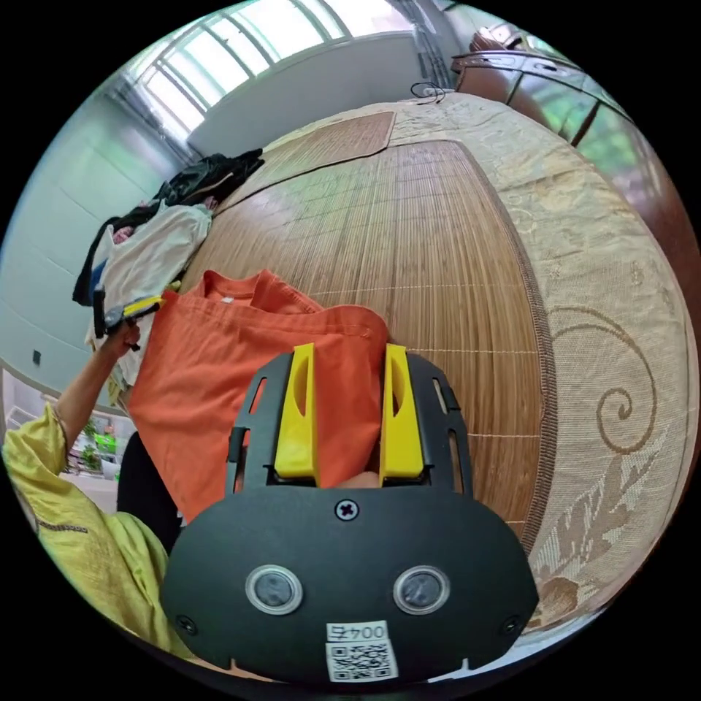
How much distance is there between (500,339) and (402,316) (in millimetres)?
97

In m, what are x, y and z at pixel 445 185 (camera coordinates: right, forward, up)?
(0.151, 0.239, 0.274)

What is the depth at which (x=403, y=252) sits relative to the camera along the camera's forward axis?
0.742 ft

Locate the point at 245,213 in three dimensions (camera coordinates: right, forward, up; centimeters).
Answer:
(-30.3, 45.1, 40.3)

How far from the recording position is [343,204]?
0.30m

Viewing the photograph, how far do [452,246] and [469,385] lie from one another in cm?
16.2

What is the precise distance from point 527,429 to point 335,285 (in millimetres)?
253

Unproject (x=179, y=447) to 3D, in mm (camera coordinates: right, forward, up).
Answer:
(-295, 252, -156)

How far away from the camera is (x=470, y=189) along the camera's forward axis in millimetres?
219

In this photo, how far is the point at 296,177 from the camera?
42.2 centimetres

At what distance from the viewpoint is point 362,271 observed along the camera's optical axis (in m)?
0.24

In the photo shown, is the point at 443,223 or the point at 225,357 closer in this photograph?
the point at 443,223

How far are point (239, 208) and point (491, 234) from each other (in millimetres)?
691

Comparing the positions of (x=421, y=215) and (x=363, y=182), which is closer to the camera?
(x=421, y=215)

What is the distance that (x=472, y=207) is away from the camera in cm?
21.0

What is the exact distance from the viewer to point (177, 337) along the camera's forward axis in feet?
1.17

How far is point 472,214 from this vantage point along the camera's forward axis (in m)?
0.21

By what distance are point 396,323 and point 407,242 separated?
0.381 ft

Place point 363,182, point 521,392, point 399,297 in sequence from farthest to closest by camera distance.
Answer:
point 363,182
point 399,297
point 521,392

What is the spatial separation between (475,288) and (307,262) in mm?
228

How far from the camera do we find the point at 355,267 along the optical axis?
24.5 cm

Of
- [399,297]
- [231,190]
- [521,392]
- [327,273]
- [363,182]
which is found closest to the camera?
[521,392]
